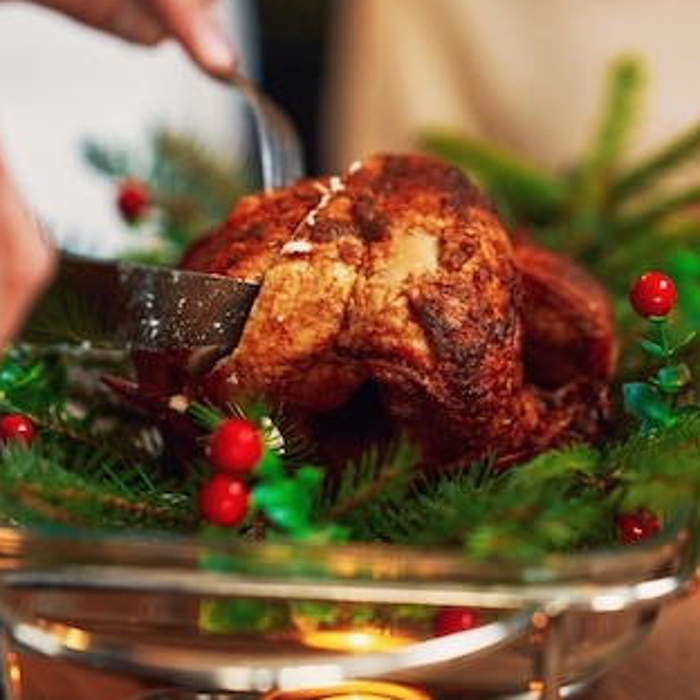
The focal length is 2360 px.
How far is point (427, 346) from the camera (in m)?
0.70
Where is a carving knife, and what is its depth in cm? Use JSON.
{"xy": [68, 306], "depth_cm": 69.8}
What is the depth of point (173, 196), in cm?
94.8
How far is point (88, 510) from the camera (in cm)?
68.3
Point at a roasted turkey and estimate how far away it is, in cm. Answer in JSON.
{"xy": [402, 321], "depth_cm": 69.6}
